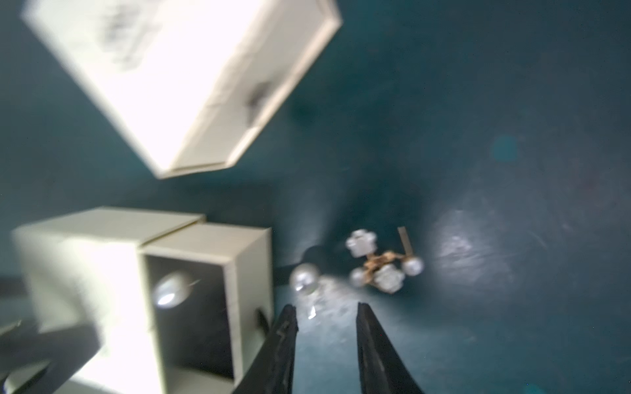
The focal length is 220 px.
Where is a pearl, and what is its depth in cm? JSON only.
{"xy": [305, 274], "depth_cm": 11.2}
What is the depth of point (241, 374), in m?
0.093
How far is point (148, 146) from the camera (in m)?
0.078
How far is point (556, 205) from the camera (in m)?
0.083
